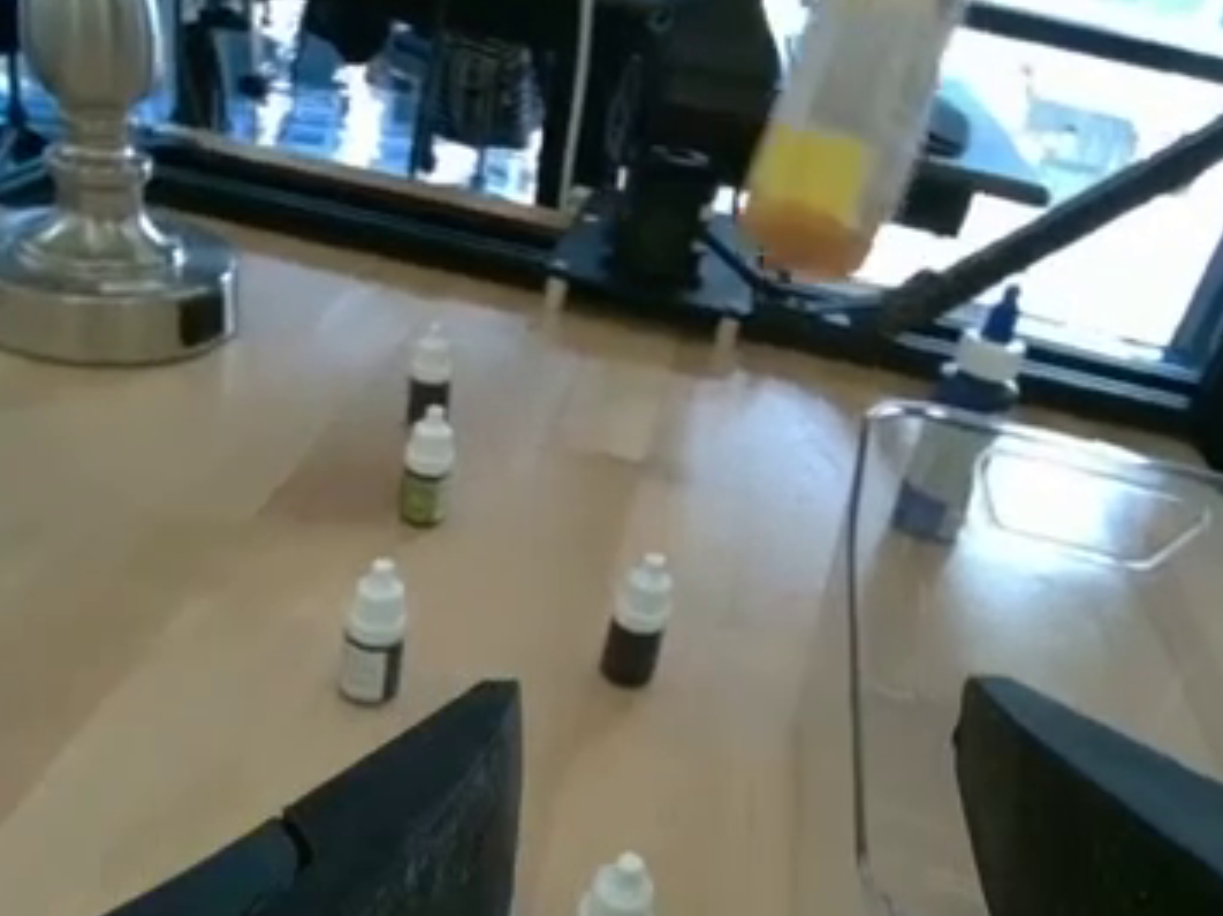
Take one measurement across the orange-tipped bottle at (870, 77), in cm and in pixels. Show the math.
Physical span ≈ 3.4 cm
Edges: (798, 49), (929, 101)
Span in the image = √((929 − 798)² + (101 − 49)²) = 141 px
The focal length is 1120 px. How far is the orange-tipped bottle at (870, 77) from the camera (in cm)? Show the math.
Distance from the camera = focal length × physical span ÷ span in the image = 1120 × 3.4 ÷ 141 = 27.0 cm
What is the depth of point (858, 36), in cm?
26.2
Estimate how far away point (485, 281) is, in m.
0.700
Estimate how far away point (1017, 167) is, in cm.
102.9
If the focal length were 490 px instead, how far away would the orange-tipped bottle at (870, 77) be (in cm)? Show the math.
Distance from the camera = focal length × physical span ÷ span in the image = 490 × 3.4 ÷ 141 = 11.8 cm
